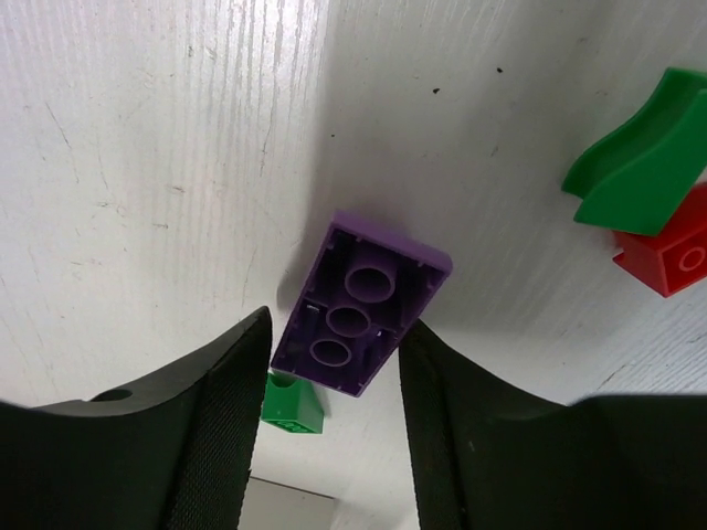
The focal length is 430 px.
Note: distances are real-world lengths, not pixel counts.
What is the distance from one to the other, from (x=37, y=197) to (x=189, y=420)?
113 mm

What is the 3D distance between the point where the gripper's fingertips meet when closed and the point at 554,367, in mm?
80

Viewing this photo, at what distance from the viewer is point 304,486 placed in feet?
0.827

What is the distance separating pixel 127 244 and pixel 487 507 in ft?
0.450

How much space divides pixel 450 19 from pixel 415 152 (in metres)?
0.031

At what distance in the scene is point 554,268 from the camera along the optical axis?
0.127m

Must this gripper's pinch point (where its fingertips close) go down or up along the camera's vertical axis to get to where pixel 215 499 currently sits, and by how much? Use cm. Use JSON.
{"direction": "down", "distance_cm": 3.1}

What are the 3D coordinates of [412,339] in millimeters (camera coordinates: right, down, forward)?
(16, 19, 119)

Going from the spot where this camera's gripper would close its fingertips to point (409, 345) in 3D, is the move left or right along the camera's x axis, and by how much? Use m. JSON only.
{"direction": "right", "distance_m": 0.022}

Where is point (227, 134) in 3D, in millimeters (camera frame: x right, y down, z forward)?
(-34, -37, 116)

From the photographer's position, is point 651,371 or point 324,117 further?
point 651,371

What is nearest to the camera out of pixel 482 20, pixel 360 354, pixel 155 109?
pixel 482 20

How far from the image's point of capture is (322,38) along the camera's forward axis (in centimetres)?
9.7

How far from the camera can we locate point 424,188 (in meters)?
0.117

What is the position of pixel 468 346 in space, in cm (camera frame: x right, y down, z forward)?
(4.1, 2.7, 15.4)

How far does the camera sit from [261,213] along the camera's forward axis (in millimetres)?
131

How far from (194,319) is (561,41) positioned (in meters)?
0.148

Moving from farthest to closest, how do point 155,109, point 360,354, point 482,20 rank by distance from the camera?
point 360,354
point 155,109
point 482,20

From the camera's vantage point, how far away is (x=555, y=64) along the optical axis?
93 mm

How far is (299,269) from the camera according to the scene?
5.63 inches

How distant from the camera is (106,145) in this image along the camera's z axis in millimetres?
124

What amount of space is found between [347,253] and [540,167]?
0.178ft

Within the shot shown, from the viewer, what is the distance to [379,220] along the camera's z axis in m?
0.126

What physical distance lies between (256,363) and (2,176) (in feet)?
0.338

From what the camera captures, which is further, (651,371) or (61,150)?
(651,371)

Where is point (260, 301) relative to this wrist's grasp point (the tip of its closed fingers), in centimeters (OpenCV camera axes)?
(-2.7, -0.6, 0.6)

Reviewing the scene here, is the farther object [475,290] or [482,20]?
[475,290]
